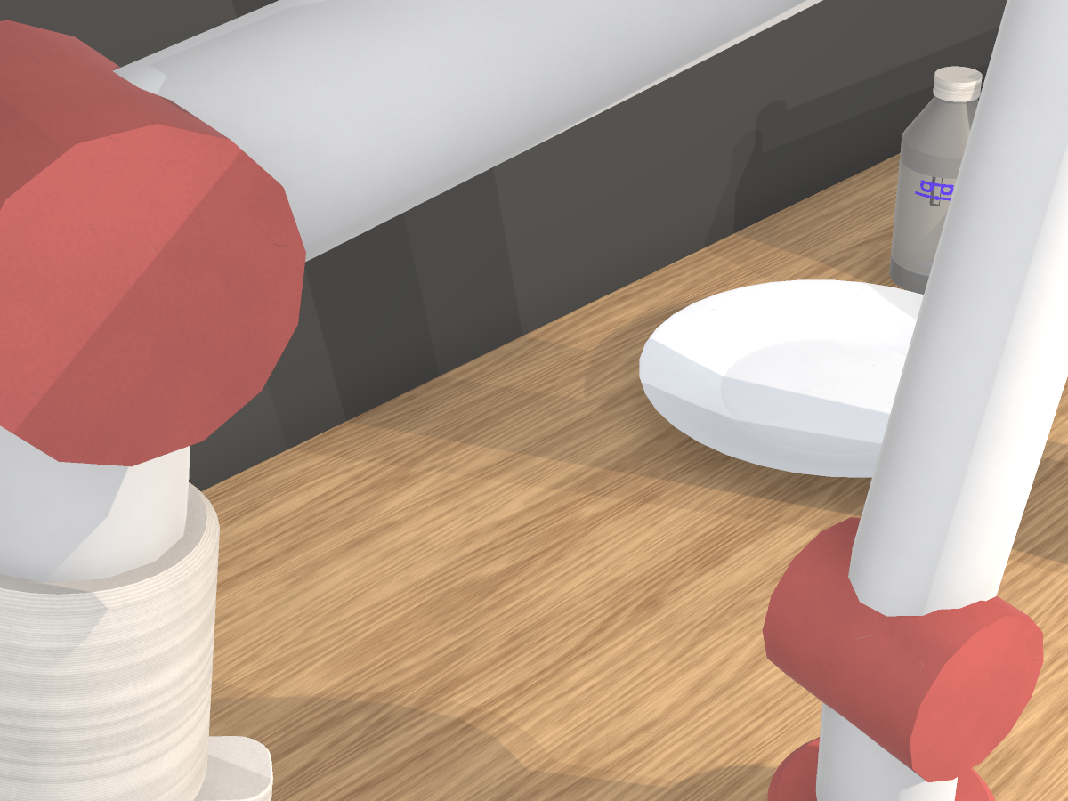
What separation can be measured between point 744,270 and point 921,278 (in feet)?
0.40

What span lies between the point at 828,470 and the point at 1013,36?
0.41m

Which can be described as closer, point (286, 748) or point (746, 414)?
point (286, 748)

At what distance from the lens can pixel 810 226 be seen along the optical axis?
1230 mm

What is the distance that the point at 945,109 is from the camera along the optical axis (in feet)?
3.55

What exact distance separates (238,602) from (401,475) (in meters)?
0.14

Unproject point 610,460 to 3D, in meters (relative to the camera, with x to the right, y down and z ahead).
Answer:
(0.045, 0.035, 0.971)

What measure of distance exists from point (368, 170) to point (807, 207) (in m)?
0.93

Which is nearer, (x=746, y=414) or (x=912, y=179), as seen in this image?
(x=746, y=414)

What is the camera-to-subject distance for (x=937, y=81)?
1.08 metres

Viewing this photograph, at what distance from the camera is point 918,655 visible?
0.60 meters

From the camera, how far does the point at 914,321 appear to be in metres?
1.07

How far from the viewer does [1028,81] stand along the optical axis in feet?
1.77

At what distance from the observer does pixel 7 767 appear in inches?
14.79

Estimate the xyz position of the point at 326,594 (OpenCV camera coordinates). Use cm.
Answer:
(-10.9, 10.2, 87.1)

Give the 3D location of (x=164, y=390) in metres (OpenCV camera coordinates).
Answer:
(-0.075, -0.002, 0.338)

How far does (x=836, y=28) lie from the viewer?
121.8 centimetres

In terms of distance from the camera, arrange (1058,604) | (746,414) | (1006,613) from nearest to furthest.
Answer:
(1006,613) → (1058,604) → (746,414)

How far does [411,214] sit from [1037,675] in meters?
0.49

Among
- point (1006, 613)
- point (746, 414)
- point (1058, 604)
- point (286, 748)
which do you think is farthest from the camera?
point (746, 414)

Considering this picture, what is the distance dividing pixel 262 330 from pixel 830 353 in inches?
29.78

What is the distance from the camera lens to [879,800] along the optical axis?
2.134 ft

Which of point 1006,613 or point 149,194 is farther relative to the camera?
point 1006,613
